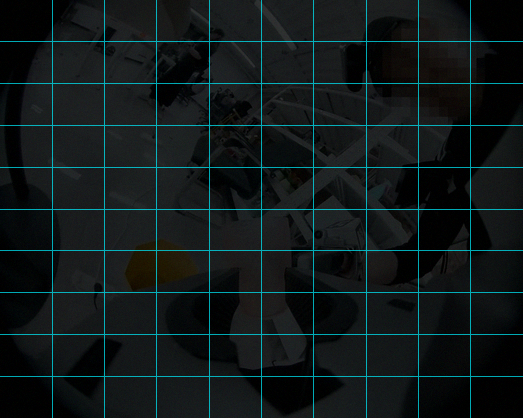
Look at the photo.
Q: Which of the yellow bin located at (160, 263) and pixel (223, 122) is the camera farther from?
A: Pixel (223, 122).
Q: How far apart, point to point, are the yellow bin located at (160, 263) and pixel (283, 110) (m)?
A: 2.53 metres.
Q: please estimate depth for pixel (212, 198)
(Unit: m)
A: 1.26 metres.
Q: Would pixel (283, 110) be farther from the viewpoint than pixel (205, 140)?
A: Yes.
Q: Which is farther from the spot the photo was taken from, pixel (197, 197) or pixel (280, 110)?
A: Pixel (280, 110).
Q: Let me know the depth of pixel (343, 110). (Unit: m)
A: 1.20 metres.
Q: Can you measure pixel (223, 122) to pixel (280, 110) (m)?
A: 1.10 metres.
